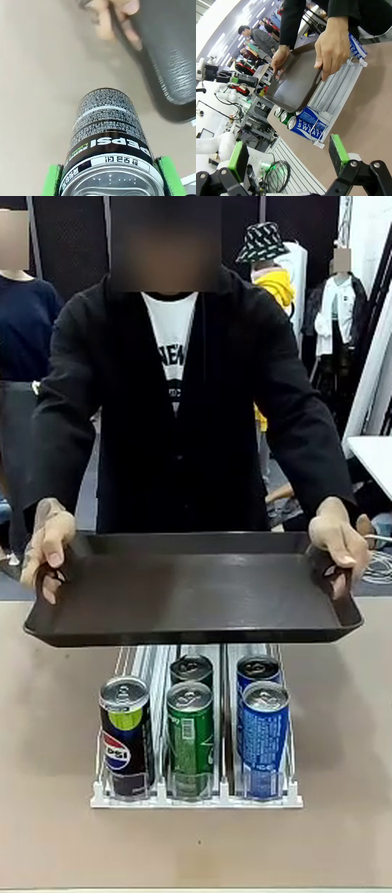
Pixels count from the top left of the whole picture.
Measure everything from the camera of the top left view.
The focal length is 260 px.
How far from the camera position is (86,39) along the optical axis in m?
0.518

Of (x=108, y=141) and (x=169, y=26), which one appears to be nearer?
(x=108, y=141)

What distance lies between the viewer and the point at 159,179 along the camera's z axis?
12.5 cm

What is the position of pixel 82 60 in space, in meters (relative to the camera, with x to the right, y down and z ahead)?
(-0.032, -0.074, 0.520)

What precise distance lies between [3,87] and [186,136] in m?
0.400

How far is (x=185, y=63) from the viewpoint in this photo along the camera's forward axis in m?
0.314

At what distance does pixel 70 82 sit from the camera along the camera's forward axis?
52.4 centimetres

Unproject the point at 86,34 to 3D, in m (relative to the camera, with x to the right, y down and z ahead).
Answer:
(-0.025, -0.129, 0.518)

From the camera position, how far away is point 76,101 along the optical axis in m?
0.523

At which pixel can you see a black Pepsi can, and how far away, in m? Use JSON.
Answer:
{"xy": [106, 130], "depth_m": 0.155}

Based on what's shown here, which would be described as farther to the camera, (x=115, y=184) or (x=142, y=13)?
(x=142, y=13)

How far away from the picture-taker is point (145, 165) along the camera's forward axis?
124 millimetres

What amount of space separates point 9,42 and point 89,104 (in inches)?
15.80

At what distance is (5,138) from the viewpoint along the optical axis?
1.796ft

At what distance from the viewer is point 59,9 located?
52.5 cm

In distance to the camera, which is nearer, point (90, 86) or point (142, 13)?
point (142, 13)

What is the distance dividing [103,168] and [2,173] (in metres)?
0.502

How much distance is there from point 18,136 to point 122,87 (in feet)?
0.807
